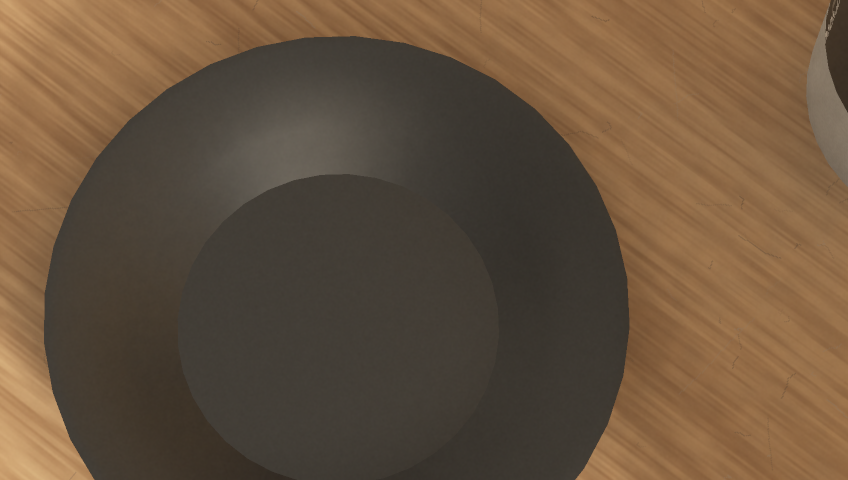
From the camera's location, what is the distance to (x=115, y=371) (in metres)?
0.769

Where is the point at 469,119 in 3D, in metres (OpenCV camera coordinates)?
(0.012, -0.032, 0.787)

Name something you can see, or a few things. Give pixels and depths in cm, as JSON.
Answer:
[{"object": "plate", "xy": [336, 279], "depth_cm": 78.6}]

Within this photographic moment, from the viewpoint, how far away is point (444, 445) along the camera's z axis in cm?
77.3

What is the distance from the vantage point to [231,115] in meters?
0.788

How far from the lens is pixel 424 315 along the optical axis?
78.3 cm

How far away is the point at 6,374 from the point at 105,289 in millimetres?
36

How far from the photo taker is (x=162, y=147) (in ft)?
2.571

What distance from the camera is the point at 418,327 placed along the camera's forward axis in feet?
2.566

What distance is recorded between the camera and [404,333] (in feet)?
2.564

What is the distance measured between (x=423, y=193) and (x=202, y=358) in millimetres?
73

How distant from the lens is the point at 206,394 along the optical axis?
77.7cm

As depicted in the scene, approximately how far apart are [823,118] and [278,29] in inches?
5.81

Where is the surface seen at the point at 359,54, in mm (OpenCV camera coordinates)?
(-17, -49, 788)

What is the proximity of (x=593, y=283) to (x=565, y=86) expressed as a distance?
6.2cm
